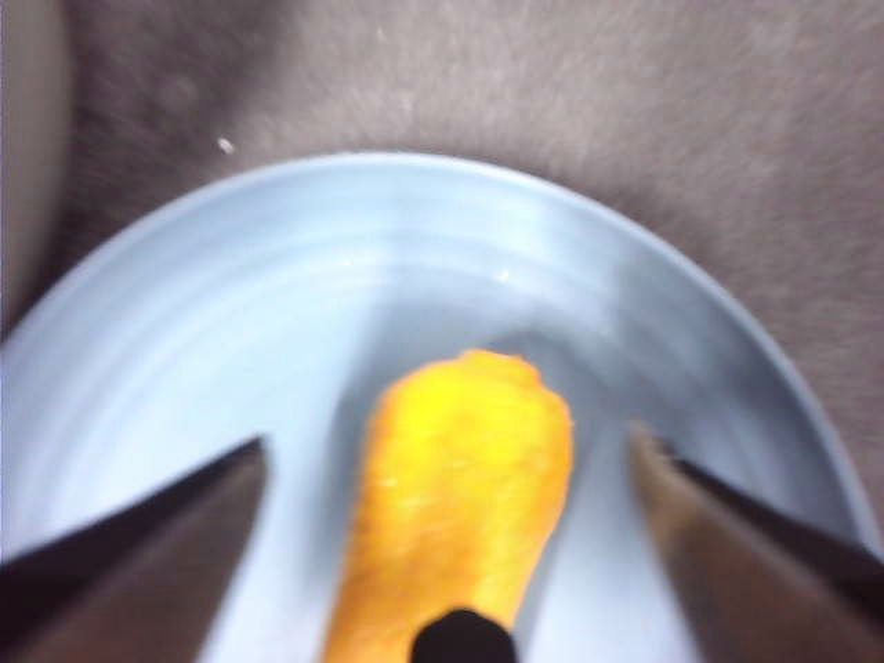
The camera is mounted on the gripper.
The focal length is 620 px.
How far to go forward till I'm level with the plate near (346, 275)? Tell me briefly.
2.9 cm along the approach axis.

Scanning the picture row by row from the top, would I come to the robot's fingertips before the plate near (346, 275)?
No.

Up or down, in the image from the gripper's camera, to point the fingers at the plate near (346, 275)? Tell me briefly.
Up, in the camera frame.

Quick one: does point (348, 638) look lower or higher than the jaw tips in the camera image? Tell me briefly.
In the camera image, point (348, 638) appears lower than the jaw tips.

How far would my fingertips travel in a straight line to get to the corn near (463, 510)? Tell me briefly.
About 2.4 cm.

